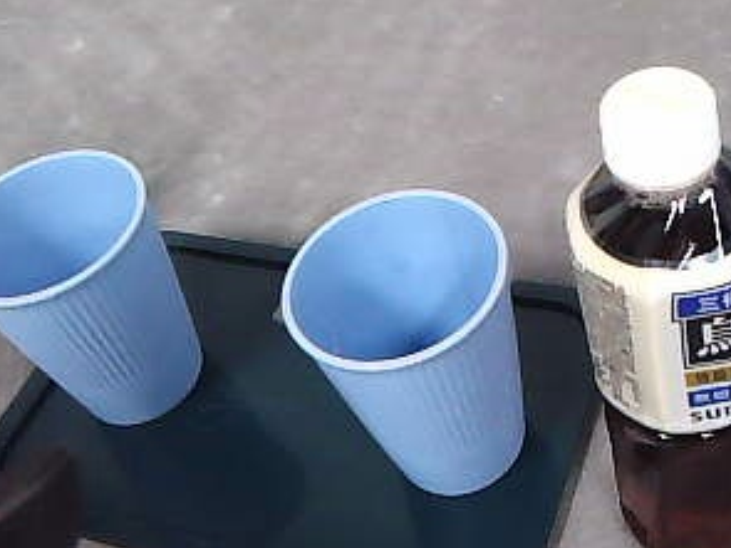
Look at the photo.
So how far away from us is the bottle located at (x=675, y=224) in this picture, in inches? 12 in
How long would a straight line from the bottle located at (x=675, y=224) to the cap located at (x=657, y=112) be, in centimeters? 3 cm
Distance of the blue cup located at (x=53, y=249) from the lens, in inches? 19 in
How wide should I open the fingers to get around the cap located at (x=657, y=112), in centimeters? 3 cm
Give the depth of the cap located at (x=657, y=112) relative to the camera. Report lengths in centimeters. 29 cm
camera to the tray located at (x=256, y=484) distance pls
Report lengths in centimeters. 47 cm
